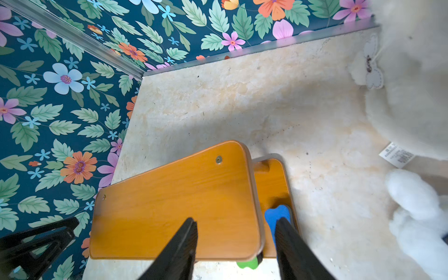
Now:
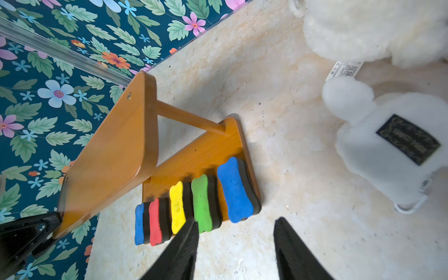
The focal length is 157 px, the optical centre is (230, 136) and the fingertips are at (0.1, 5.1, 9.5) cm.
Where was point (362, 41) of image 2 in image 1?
[435, 152]
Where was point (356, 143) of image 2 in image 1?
[419, 239]
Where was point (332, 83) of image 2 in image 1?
[401, 177]
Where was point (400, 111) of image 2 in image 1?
out of view
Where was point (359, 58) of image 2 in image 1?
[423, 155]
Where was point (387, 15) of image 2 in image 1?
out of view
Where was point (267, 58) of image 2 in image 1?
[318, 111]
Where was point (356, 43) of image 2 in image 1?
[428, 150]
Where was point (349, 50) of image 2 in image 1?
[417, 149]
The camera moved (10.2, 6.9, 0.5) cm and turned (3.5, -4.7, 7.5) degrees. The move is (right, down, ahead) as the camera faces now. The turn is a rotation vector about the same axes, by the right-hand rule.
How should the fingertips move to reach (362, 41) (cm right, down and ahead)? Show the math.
Match in image 1: (435, 152)
Lens distortion: small
With the camera's turn undone = (435, 152) rotated by (-3.5, 4.7, -7.5) degrees = (476, 133)
Disparity in x = 476 - 362 = 114 px
Pixels from centre = 476 - 230 = 246 px
Depth = (focal length * move right - pixels from centre * move ahead) / disparity = (157 * 10.2 - 246 * 0.5) / 114 = (1601.4 - 123) / 114 = 1478.4 / 114 = 13.0 cm
Right of the camera ~ 10.9 cm
Down from the camera ~ -7.3 cm
From the fingertips = (right, down, depth) - fingertips = (10.9, -7.3, 13.0) - (0.1, 5.1, 9.5) = (10.8, -12.4, 3.5) cm
Would closing now pinch that exact spot? no
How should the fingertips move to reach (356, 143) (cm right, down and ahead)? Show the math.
Match in image 1: (419, 239)
Lens distortion: small
With the camera's turn undone = (419, 239) rotated by (-3.5, 4.7, -7.5) degrees = (479, 236)
Disparity in x = 479 - 356 = 123 px
Pixels from centre = 479 - 230 = 249 px
Depth = (focal length * move right - pixels from centre * move ahead) / disparity = (157 * 10.2 - 249 * 0.5) / 123 = (1601.4 - 124.5) / 123 = 1476.9 / 123 = 12.0 cm
Right of the camera = (x - centre x) * depth / focal length = (356 - 230) * 12.0 / 157 = 9.6 cm
Down from the camera = (y - centre y) * depth / focal length = (143 - 136) * 12.0 / 157 = 0.5 cm
From the fingertips = (right, down, depth) - fingertips = (9.6, 0.5, 12.0) - (0.1, 5.1, 9.5) = (9.5, -4.6, 2.5) cm
Would closing now pinch that exact spot? no
